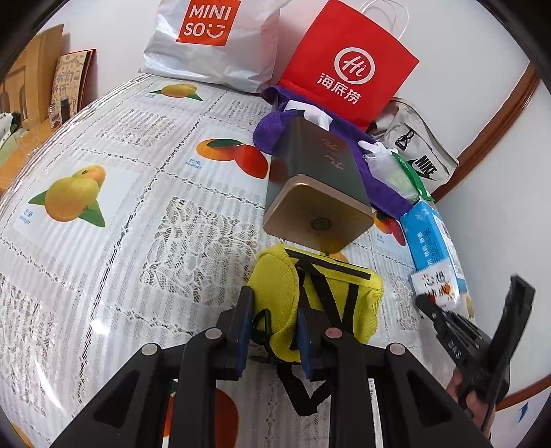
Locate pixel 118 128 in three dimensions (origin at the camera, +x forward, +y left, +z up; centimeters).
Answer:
(16.6, 17.1, 12.4)

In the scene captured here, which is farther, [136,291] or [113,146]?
[113,146]

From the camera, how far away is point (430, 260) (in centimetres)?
24.9

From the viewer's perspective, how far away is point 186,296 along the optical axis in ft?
0.407

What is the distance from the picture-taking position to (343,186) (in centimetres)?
15.6

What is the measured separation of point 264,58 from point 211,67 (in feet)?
0.314

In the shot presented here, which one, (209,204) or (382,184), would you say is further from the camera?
(382,184)

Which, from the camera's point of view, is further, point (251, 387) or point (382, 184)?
point (382, 184)

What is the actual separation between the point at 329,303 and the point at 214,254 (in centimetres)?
8.7

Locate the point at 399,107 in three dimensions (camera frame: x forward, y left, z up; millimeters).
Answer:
(368, -309, 319)

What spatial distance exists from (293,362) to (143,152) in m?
0.214

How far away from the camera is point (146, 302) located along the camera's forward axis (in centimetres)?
11.0

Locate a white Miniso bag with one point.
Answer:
(213, 38)

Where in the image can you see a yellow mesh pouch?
[331, 293]

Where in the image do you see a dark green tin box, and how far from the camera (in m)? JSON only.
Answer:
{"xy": [316, 175], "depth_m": 0.148}

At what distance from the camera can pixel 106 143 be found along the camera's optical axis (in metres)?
0.150

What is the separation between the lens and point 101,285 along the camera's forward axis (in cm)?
10.0

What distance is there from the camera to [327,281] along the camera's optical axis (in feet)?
0.455

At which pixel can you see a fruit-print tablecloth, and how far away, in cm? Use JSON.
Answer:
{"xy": [114, 221], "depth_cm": 12.3}

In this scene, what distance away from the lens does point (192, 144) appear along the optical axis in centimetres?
20.0

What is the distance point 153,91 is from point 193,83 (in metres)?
0.086
